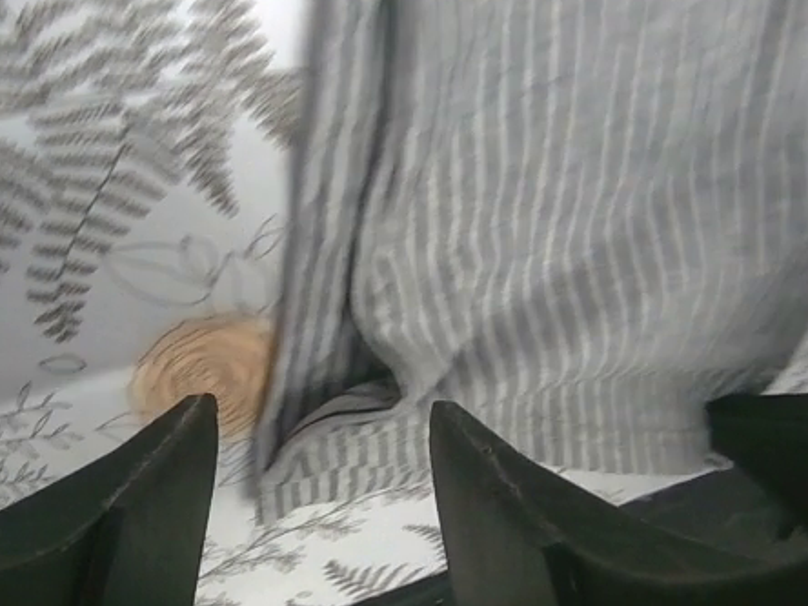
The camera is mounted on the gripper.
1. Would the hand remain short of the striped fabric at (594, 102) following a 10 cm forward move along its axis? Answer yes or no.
No.
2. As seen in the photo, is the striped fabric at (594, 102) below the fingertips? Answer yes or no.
No.
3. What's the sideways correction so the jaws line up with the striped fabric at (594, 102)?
Should be 0.066 m right.
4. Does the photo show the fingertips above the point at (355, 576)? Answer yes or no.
Yes.
